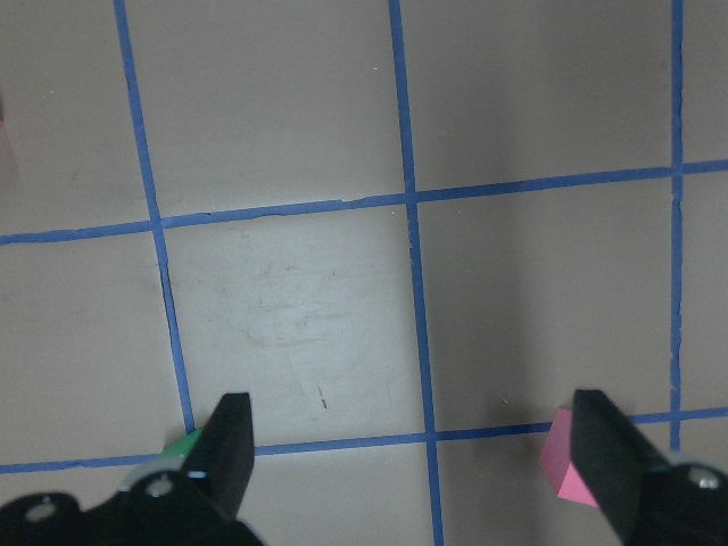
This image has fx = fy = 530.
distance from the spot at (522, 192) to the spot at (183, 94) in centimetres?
About 31.7 cm.
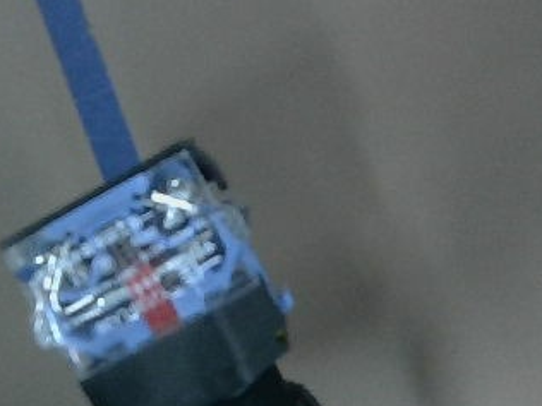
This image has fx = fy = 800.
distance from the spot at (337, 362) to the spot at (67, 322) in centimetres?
About 8.4 cm.
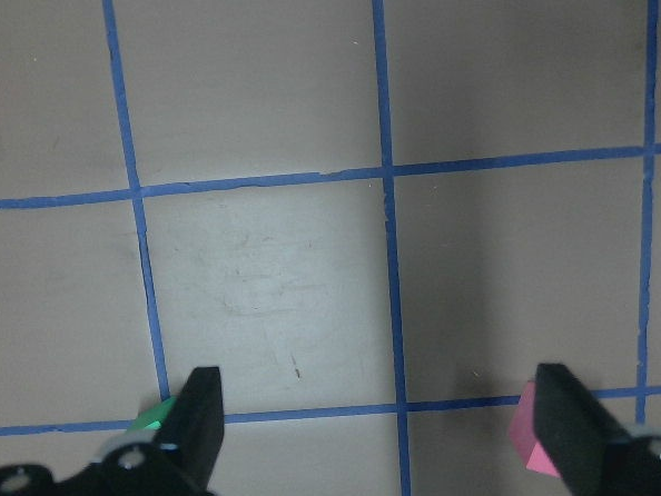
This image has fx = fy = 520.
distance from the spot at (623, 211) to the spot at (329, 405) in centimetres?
About 34.0 cm.
